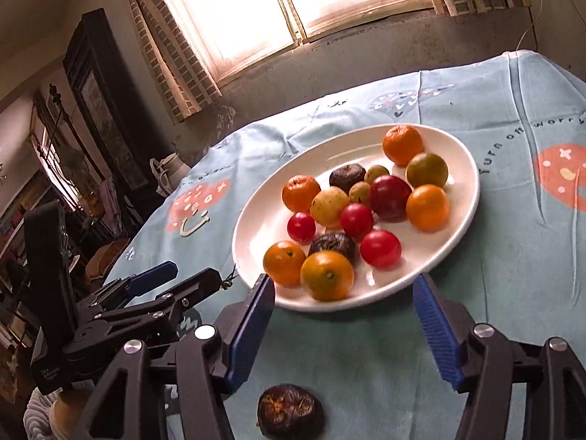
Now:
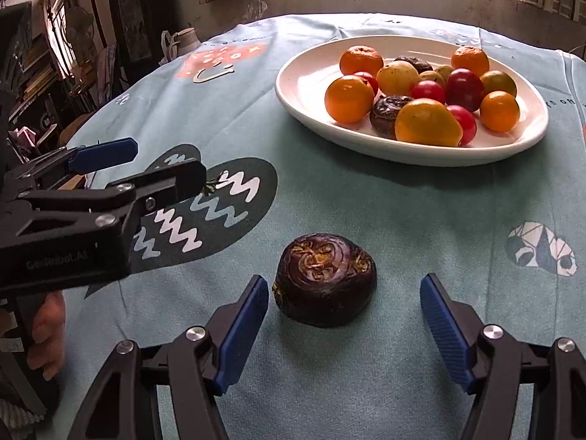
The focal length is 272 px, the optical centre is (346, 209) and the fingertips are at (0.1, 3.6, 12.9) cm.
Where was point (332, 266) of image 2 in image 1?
[283, 412]
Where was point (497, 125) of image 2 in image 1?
[428, 224]
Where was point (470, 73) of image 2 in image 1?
[390, 176]
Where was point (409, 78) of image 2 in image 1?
[334, 207]
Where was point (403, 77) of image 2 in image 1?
[329, 209]
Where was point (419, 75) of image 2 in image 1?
[346, 196]
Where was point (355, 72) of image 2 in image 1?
[296, 207]
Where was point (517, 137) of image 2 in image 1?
[451, 226]
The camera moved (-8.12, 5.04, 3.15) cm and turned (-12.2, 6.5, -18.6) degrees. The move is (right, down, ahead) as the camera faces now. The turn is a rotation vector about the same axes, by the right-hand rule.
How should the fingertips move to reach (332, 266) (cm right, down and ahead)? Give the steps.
Match in image 1: (283, 412)
Lens distortion: too large to triangulate
Depth by eye ≈ 11.3 cm
Right of the camera = (x - centre x) * depth / focal length = (332 - 346) * 11.3 / 272 = -0.6 cm
Down from the camera = (y - centre y) * depth / focal length = (266 - 209) * 11.3 / 272 = 2.4 cm
From the fingertips = (right, down, depth) - fingertips = (-0.6, 2.4, 11.3) - (0.1, 3.6, 12.9) = (-0.7, -1.2, -1.6) cm
Would the fingertips close on that exact spot? maybe
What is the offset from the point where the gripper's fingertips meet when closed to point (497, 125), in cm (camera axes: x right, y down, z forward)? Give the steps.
Match in image 1: (428, 224)
Lens distortion: too large to triangulate
Depth by eye ≈ 18.5 cm
Right of the camera ≈ 12.1 cm
Down from the camera ≈ -6.7 cm
From the fingertips = (right, down, depth) - fingertips = (12.1, -6.7, 18.5) - (0.1, 3.6, 12.9) = (12.0, -10.3, 5.6) cm
Would the fingertips close on that exact spot? no
